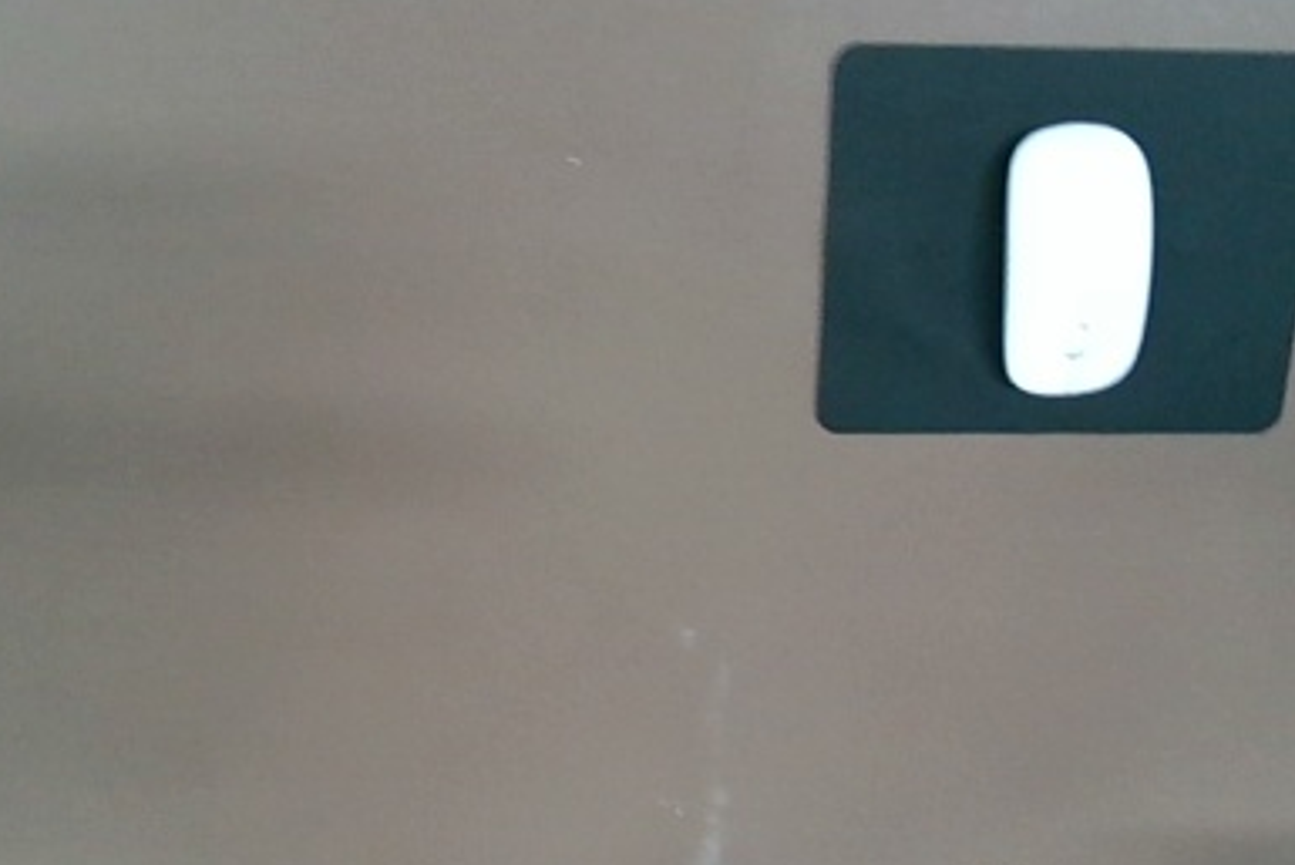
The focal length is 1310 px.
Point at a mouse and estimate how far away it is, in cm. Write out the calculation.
Location: (1074, 180)
Edge pixels: (1078, 122), (1078, 395)
Size in the image = 395 - 122 = 273 px
Real size ≈ 11.2 cm
Distance = focal length × real size / size in the image = 1310 × 11.2 / 273 = 53.7 cm
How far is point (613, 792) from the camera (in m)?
0.614
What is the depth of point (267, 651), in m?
0.583
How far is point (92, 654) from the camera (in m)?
0.579
